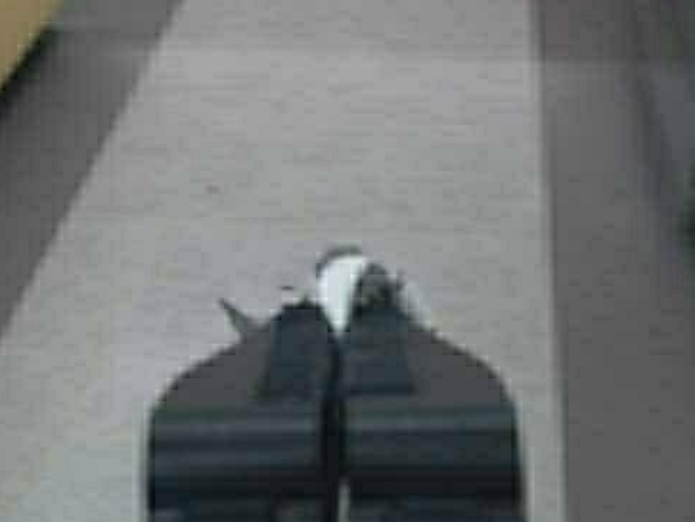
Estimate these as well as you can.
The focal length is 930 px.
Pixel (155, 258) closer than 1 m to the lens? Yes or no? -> no
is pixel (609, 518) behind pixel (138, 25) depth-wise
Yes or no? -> no
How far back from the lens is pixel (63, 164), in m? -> about 2.21 m
